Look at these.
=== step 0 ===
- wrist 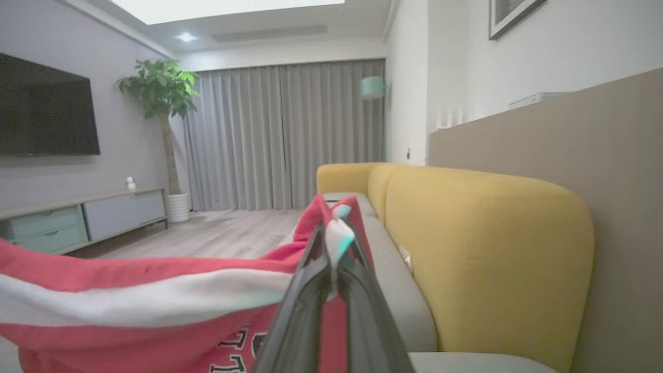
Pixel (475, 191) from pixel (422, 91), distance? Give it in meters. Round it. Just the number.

1.5

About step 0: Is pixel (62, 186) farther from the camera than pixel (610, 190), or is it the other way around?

pixel (62, 186)

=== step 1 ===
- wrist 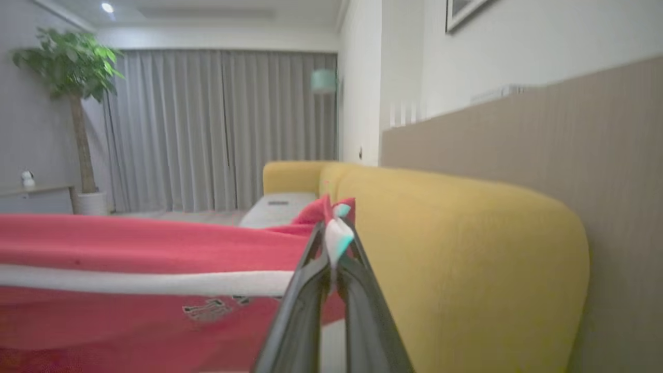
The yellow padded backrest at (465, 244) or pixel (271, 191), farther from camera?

pixel (271, 191)

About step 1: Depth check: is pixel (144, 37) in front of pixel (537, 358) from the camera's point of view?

no

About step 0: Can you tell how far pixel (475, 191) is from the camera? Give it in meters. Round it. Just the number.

0.6

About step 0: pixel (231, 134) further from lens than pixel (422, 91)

yes

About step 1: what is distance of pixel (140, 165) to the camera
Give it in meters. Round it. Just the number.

3.3

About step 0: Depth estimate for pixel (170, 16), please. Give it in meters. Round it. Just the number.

2.7

